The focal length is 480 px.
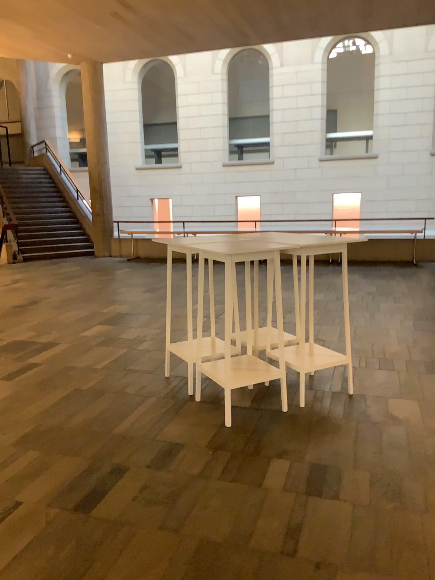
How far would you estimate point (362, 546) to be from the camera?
6.83 feet

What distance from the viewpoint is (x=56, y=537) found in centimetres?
216

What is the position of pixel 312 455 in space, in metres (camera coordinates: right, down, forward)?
(0.56, 1.00, 2.81)

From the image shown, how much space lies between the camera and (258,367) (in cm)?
346

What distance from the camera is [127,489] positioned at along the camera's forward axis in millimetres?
2514

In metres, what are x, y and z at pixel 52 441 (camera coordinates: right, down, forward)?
(-1.03, 0.99, 3.03)

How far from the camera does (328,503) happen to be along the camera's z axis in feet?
7.77

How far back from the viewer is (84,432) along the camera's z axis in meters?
3.13

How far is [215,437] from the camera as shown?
10.1ft

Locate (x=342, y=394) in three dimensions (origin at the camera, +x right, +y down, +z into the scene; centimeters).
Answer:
(95, 83, 363)

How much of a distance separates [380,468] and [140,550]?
1.36 m

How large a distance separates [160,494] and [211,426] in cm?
80

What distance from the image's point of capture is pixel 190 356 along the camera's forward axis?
3627 mm

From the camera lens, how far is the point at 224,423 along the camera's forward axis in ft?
10.4

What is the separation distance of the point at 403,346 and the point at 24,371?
137 inches

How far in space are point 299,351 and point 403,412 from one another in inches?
32.6

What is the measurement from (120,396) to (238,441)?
3.65 ft
